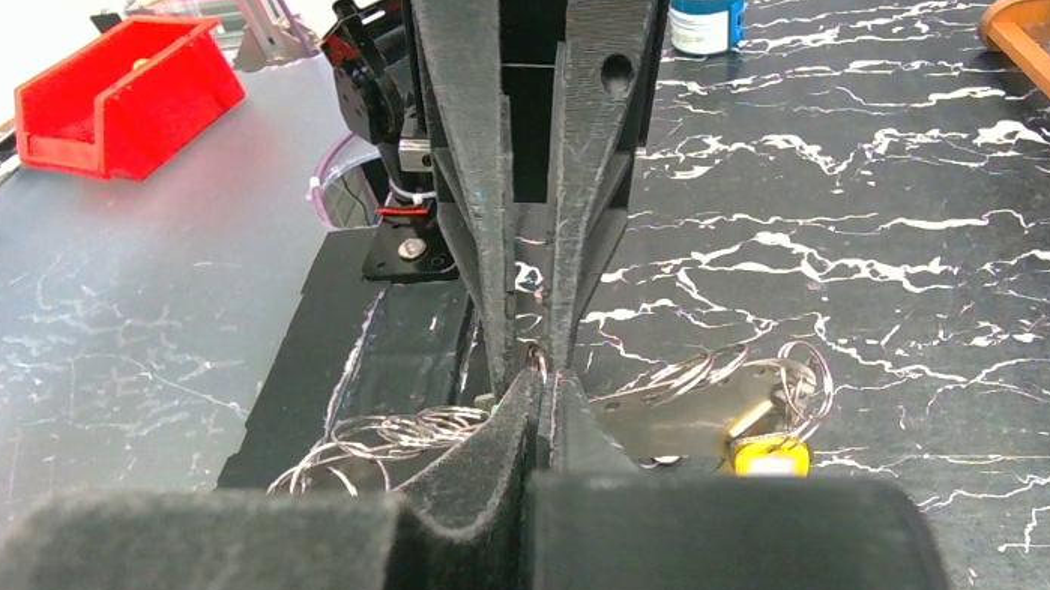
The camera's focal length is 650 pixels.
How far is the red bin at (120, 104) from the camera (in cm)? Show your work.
Real size ≈ 19.6 cm
Edges: (28, 166), (217, 48)
Size in pixels = √((217 − 28)² + (166 − 48)²) = 223 px
Depth = focal length × real size ÷ size in pixels = 650 × 19.6 ÷ 223 = 57.1 cm
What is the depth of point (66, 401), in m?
0.415
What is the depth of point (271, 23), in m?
0.706
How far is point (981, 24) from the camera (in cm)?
50.4
